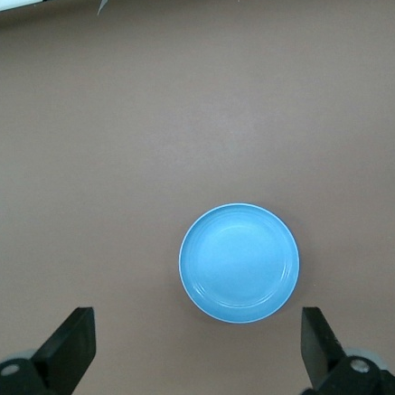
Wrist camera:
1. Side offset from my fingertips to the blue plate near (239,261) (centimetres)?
3.9 cm to the right
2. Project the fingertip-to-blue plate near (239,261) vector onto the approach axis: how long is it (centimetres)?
~41.9 cm
